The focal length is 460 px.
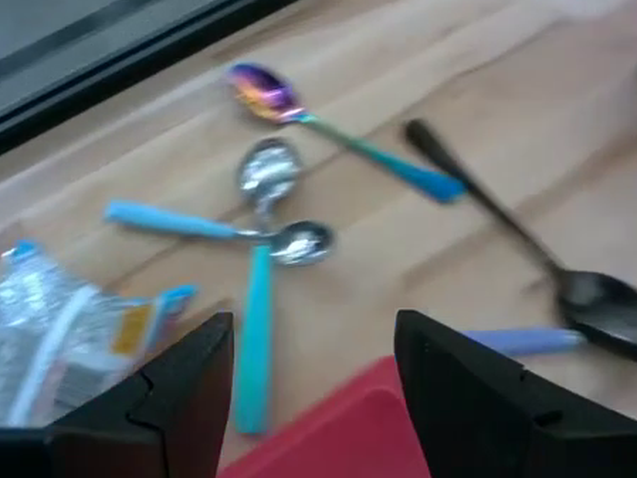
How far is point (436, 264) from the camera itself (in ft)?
0.965

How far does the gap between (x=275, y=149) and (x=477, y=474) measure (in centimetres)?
26.9

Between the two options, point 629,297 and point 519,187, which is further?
point 519,187

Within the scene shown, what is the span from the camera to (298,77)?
345 mm

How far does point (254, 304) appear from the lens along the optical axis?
0.274 meters

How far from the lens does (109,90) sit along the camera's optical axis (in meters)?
0.339

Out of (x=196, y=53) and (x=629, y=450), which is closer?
(x=629, y=450)

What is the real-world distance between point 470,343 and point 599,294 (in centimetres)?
23.3

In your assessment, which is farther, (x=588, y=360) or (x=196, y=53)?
(x=196, y=53)

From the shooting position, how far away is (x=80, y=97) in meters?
0.330

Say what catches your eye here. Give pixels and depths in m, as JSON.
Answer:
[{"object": "bench", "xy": [525, 146], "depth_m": 0.323}, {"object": "bag", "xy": [48, 338], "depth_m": 0.219}]

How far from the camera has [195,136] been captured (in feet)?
1.073

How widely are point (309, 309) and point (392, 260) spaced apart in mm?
61

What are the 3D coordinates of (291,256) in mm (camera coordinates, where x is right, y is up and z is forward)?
(-17, -10, 275)

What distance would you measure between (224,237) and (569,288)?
0.688 ft

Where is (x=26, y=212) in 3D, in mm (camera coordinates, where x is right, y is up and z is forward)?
(-208, 19, 307)

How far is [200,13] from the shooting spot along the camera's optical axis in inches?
13.86

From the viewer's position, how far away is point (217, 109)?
33.5cm
